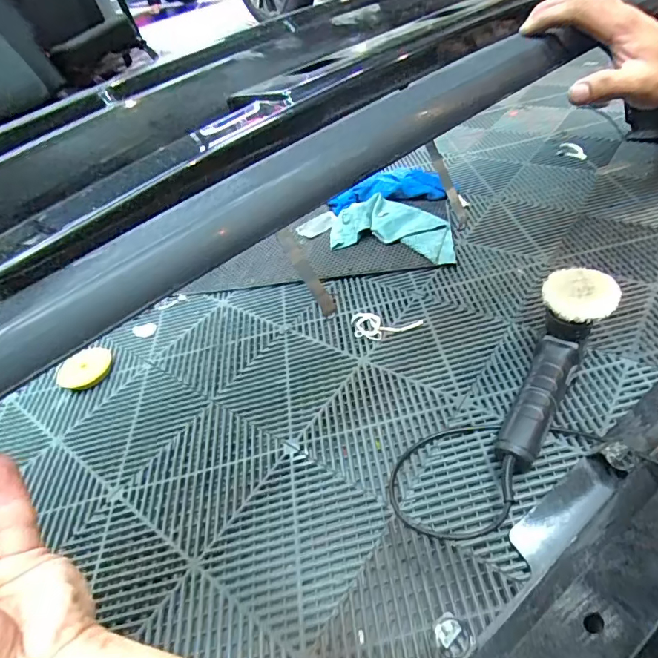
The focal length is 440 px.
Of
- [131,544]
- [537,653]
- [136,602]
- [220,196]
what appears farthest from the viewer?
[131,544]

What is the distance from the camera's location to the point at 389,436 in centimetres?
68.9

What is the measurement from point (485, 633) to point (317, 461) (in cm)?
31.3

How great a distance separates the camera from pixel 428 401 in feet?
2.33

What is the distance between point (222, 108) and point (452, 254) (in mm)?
565

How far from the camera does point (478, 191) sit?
1.08 metres

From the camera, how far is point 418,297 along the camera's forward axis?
882mm

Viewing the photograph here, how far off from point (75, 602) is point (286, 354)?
0.64 m

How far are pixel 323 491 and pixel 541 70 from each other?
57.2 centimetres

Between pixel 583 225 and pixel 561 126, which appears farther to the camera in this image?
pixel 561 126

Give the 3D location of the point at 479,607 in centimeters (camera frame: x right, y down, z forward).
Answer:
(17.4, 32.0, 49.2)

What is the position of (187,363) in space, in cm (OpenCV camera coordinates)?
(-27.0, 6.7, 91.1)

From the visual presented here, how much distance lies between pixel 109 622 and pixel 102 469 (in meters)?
0.25

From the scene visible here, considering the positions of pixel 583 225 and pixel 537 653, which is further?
pixel 583 225

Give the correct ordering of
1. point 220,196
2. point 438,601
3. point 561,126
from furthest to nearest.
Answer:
point 561,126 → point 438,601 → point 220,196

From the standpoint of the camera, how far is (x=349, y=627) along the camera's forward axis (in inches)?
20.49

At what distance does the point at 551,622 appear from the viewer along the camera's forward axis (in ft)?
1.42

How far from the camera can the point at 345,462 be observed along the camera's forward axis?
67.3 cm

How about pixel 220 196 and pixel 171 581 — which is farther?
pixel 171 581

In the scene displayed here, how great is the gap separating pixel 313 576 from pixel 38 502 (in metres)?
0.49

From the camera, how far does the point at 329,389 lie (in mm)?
780

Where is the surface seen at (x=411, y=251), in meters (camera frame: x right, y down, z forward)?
(0.188, -0.174, 0.973)

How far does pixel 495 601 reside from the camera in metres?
0.49
